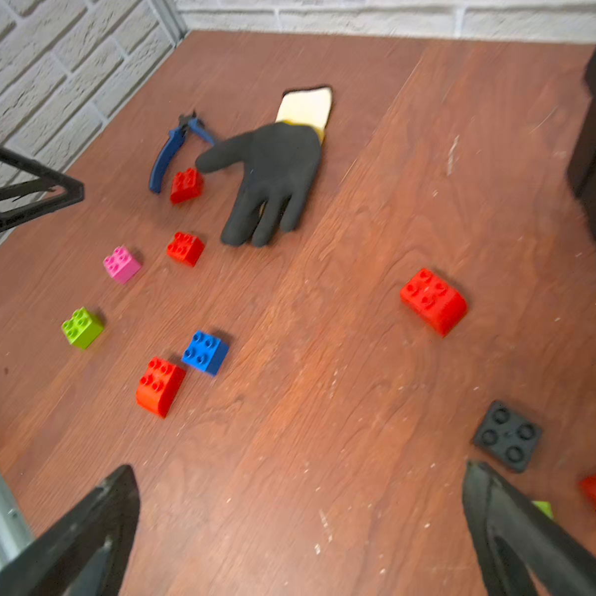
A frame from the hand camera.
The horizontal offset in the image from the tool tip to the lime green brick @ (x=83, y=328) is 26.0cm to the left.
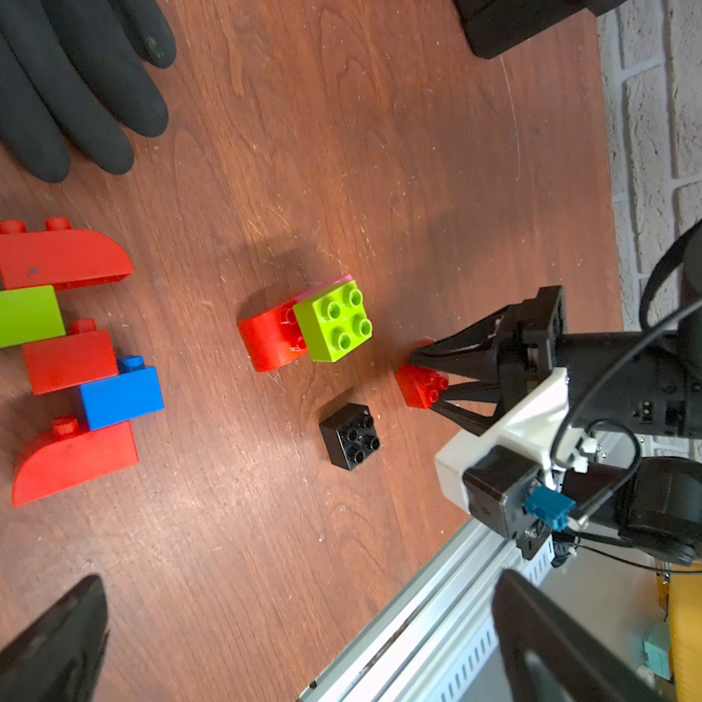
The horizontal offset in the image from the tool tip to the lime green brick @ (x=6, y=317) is 11.2cm to the left.
